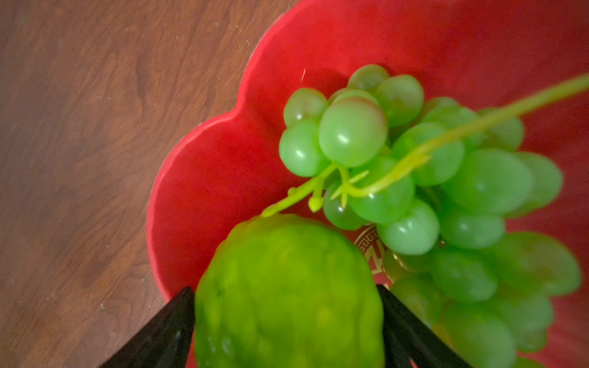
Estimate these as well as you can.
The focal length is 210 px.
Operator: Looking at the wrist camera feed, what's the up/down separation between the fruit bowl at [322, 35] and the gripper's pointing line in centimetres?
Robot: Jog 9.9 centimeters up.
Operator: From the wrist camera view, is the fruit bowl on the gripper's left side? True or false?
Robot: false
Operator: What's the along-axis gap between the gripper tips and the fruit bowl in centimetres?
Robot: 3.8 centimeters along the approach axis.
